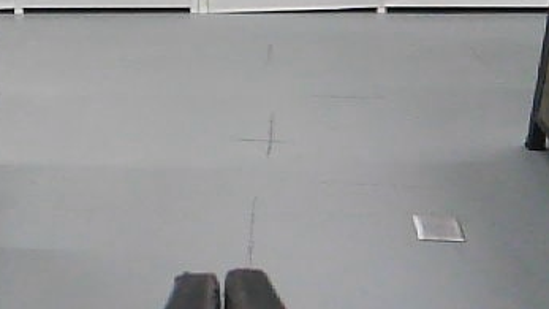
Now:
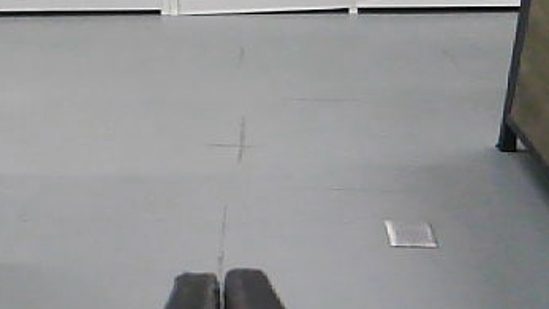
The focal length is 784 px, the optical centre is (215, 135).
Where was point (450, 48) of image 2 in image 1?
[478, 47]
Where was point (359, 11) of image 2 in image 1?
[388, 11]
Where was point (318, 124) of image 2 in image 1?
[346, 121]
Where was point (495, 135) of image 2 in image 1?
[524, 133]
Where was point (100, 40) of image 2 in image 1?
[130, 37]
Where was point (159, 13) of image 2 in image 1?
[188, 11]
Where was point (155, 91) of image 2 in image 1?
[185, 86]
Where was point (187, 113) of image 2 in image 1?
[216, 108]
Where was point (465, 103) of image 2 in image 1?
[493, 102]
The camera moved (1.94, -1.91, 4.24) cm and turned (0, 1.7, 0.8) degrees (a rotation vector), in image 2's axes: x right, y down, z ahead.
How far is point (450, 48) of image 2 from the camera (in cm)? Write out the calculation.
In image 1: (478, 47)
Lens distortion: small
Corrected for the turn = (478, 47) rotated by (0, -1.7, -0.8) degrees = (451, 44)
Parallax in y = 44 − 48 = -4 px, too small to triangulate
Depth ≈ 325.3 cm
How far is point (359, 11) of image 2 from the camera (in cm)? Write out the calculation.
In image 1: (388, 11)
Lens distortion: small
Corrected for the turn = (388, 11) rotated by (0, -1.7, -0.8) degrees = (362, 10)
Parallax in x = 362 − 359 = 3 px, too small to triangulate
Depth ≈ 379.7 cm
